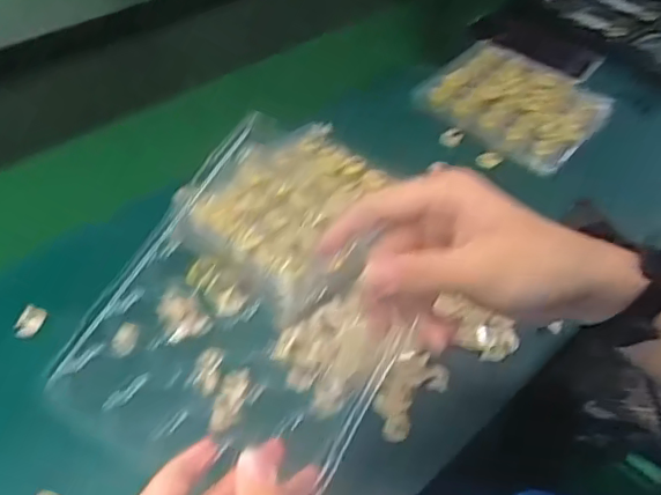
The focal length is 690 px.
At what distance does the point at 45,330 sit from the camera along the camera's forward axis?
0.52 meters

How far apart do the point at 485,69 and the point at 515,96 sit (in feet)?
0.20

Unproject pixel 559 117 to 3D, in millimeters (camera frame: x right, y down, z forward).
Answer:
(241, -137, 721)

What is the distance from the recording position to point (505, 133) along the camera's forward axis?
27.85 inches

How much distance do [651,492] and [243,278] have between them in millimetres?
426

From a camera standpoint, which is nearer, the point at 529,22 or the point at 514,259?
the point at 514,259

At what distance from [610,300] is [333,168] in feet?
0.94

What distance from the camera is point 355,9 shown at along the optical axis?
105.7cm

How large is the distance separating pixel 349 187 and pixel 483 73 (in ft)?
0.89

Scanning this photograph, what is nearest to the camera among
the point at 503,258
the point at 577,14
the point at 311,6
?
the point at 503,258

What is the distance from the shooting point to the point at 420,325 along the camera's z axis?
392 millimetres

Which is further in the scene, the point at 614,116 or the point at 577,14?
the point at 577,14

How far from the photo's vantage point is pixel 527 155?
694 millimetres

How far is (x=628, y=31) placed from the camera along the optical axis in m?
0.92

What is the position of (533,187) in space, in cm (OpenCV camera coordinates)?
(20.2, -5.9, 68.2)

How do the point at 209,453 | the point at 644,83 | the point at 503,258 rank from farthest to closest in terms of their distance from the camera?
the point at 644,83 > the point at 503,258 > the point at 209,453

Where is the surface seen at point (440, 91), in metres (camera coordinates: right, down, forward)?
(0.120, -0.169, 0.747)

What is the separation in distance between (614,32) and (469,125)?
346mm

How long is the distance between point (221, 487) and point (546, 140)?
1.665 ft

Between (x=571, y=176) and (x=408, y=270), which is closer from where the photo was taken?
(x=408, y=270)

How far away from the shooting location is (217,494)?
0.33 meters

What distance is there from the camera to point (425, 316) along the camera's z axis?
0.39 metres

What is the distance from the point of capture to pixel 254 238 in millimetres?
548
